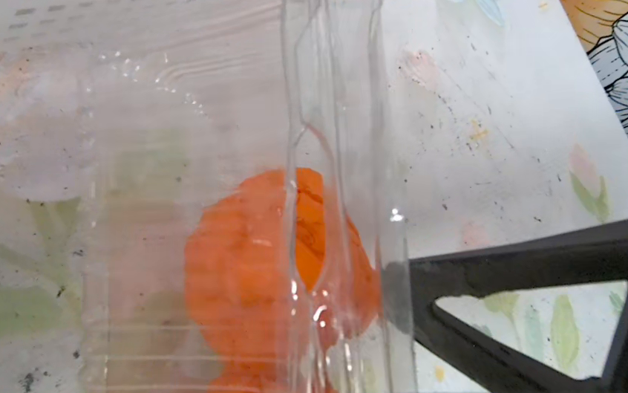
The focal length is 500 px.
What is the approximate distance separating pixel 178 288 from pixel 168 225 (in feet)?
0.084

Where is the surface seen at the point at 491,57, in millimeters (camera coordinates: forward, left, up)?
(419, -147, 110)

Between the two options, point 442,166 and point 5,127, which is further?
point 442,166

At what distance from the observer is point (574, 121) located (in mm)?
469

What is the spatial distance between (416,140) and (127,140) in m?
0.182

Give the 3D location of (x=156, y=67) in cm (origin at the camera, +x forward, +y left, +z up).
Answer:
(23.1, 7.5, 5.7)

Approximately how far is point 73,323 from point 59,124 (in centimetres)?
7.5

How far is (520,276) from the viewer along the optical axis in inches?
5.34

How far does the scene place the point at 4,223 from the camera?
0.589 feet

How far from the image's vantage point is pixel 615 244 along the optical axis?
127mm

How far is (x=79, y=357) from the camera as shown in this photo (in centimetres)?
18.1

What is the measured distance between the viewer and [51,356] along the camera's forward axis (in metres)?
0.176

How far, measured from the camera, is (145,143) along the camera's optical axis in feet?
0.715

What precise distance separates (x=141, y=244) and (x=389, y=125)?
16.1 cm

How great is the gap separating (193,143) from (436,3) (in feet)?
0.837

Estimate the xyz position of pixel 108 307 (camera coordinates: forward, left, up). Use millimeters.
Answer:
(191, 80, -39)

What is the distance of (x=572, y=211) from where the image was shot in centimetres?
41.3

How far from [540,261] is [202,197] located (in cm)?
14.4

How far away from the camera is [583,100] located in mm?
494
